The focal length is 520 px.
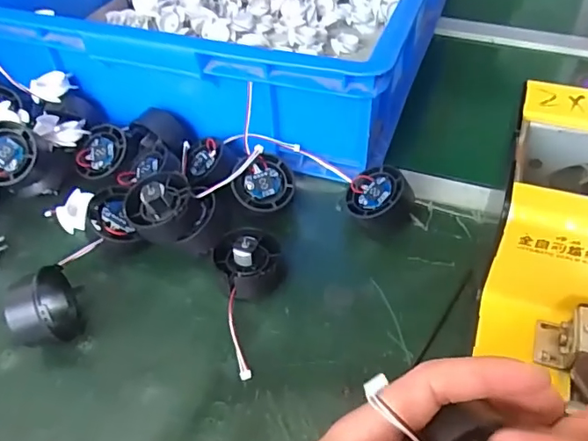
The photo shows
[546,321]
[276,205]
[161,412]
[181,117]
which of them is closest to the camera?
[546,321]

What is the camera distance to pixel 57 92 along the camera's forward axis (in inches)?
19.42

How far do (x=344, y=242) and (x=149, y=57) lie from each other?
0.229 metres

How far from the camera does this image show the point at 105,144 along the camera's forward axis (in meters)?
0.484

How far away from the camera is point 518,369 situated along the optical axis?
18.9cm

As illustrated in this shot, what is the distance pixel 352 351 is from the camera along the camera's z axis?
35.5 cm

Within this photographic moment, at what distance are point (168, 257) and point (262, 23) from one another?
0.391 m

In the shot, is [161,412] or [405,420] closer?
[405,420]

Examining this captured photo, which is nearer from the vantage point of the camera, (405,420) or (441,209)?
(405,420)

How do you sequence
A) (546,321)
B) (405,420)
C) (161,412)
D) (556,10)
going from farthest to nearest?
(556,10) > (161,412) > (546,321) > (405,420)

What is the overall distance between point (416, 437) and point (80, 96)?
46.4 centimetres

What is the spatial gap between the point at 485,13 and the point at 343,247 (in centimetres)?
91.4

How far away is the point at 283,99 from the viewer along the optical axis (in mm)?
446

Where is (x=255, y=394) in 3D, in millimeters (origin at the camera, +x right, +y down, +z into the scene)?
(-25, 112, 335)

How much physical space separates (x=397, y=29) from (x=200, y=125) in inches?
8.04

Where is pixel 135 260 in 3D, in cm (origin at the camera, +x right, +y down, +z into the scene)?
(-12.7, 3.2, 42.5)

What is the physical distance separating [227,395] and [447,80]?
92.7cm

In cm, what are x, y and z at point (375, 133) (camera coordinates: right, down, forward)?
(7.9, -8.5, 49.9)

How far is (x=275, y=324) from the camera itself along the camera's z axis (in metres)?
0.373

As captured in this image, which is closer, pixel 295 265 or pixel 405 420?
pixel 405 420

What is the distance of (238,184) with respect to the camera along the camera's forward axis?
43.7cm

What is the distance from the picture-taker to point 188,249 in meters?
0.415

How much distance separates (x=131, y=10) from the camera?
0.669 meters
